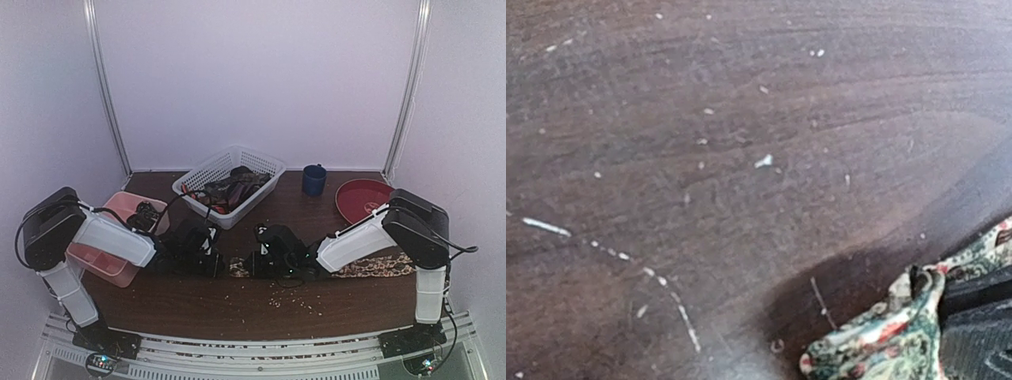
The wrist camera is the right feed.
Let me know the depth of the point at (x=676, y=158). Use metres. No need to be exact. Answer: 0.10 metres
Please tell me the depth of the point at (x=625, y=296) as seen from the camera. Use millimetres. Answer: 91 millimetres
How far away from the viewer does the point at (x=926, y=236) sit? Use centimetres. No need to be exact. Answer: 13 centimetres
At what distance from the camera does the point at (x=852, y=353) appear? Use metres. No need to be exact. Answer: 0.08 metres
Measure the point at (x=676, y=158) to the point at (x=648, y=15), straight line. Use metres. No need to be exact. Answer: 0.05 metres
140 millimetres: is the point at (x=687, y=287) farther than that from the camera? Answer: Nope
